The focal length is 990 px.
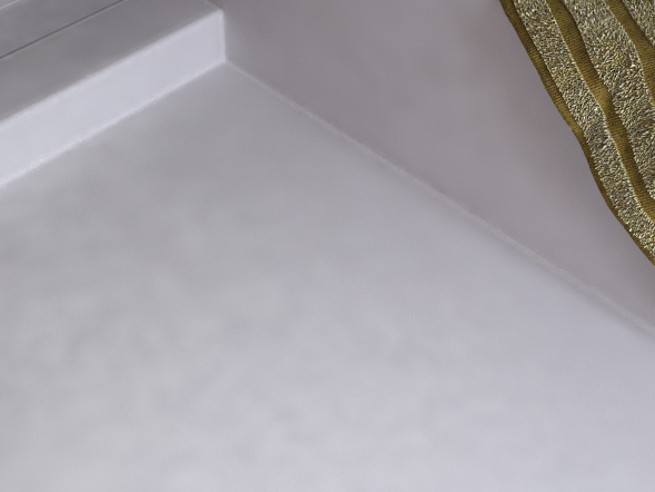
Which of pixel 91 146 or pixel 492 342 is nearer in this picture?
pixel 492 342

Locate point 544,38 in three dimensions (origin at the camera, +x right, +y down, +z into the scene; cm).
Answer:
(32, -31, 144)

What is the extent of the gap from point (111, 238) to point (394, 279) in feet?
1.65

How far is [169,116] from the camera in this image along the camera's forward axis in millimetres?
1985

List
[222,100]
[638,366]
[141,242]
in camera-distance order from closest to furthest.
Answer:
[638,366], [141,242], [222,100]

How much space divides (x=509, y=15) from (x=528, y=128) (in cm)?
21

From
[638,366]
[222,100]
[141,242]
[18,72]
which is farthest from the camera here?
[222,100]

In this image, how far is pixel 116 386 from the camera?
60.4 inches

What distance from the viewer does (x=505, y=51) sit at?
1552mm

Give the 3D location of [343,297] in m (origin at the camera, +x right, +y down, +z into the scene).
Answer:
(0.03, 0.09, 1.67)

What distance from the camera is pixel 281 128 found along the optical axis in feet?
6.47

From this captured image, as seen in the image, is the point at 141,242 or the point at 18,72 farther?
the point at 18,72

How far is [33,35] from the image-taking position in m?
1.91

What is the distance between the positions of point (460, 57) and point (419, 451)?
64 centimetres

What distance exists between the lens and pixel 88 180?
185 cm

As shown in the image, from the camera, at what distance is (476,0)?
154 centimetres

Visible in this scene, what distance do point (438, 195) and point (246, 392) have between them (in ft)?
1.84

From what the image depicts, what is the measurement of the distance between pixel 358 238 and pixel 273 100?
0.42 m

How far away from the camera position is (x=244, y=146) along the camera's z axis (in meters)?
1.93

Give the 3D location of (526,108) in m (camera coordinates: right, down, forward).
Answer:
(0.32, -0.22, 1.59)

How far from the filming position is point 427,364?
1583 millimetres

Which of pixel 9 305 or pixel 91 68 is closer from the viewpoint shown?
pixel 9 305

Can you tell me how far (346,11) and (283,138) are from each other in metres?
0.30
